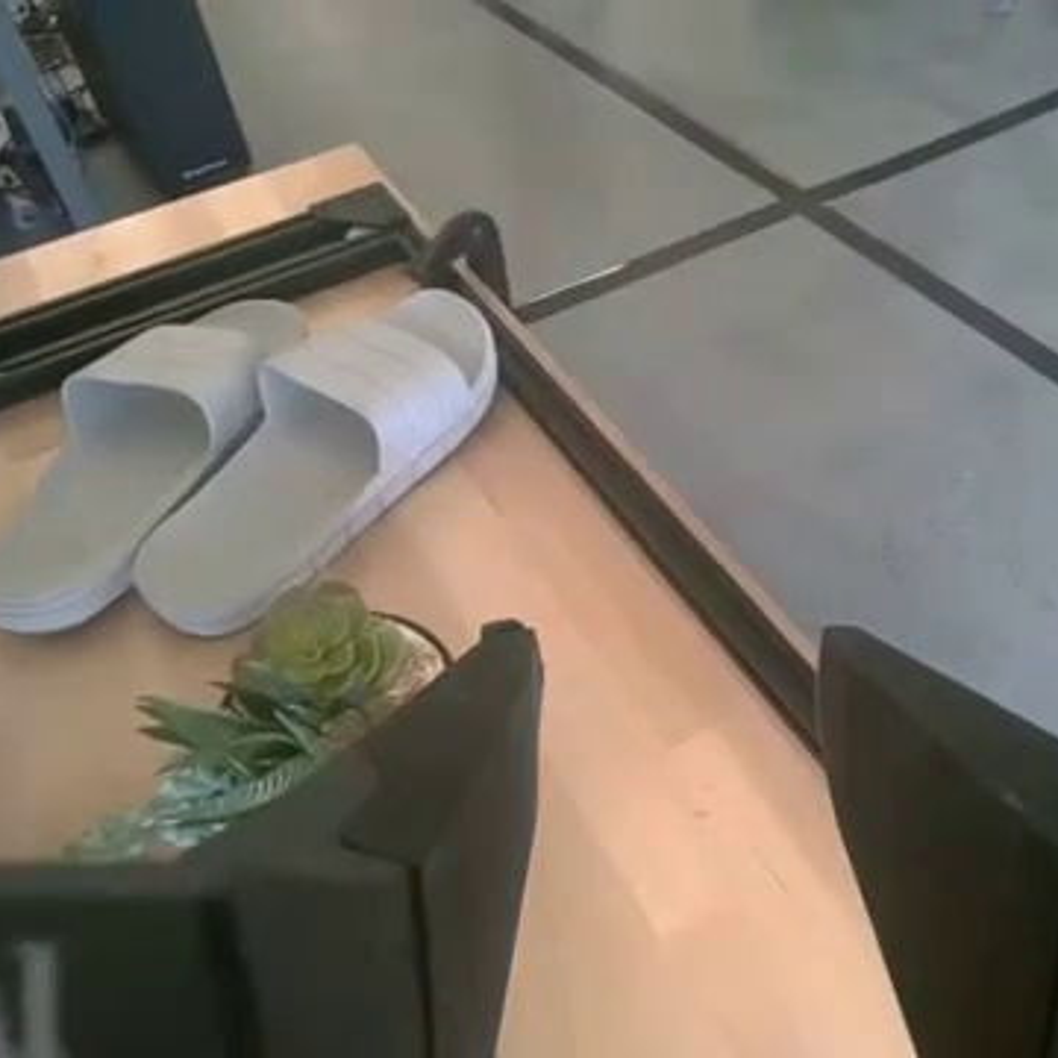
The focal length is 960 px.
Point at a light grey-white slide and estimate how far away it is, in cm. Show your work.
Pixel: (380, 392)
Edges: (145, 601), (471, 304)
Size in the image = √((471 − 145)² + (601 − 304)²) = 441 px
True size ≈ 25.9 cm
Depth = focal length × true size / size in the image = 960 × 25.9 / 441 = 56.4 cm
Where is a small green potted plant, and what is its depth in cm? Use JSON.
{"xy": [336, 665], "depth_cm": 38.2}
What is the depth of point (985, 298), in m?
2.072
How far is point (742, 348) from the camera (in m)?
1.987
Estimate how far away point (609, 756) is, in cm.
43.5
